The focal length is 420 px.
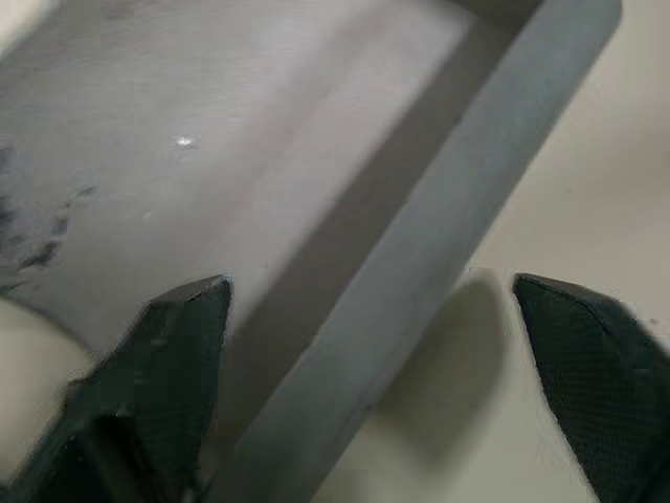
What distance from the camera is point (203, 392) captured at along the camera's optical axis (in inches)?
3.20

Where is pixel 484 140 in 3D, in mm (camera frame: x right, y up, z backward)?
(33, 25, -94)

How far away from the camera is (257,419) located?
7.3 cm

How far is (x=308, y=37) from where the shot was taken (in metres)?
0.138

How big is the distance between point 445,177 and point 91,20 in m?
0.134

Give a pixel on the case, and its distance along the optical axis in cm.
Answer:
(157, 137), 12.8 cm

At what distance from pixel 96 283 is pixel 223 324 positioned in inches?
1.79

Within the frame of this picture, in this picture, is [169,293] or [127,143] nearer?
[169,293]

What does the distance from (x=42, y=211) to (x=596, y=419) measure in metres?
0.146

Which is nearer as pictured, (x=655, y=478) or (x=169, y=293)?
(x=655, y=478)

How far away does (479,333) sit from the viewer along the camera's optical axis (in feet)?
0.348

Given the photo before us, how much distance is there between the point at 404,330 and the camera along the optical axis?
85 millimetres

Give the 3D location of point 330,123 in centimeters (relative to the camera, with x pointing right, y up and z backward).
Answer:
(-0.2, 4.0, -12.9)

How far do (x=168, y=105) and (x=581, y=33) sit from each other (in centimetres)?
12.0

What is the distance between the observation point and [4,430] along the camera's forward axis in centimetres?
10.4

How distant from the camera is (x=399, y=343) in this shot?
0.084 metres

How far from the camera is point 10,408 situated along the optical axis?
0.345 ft
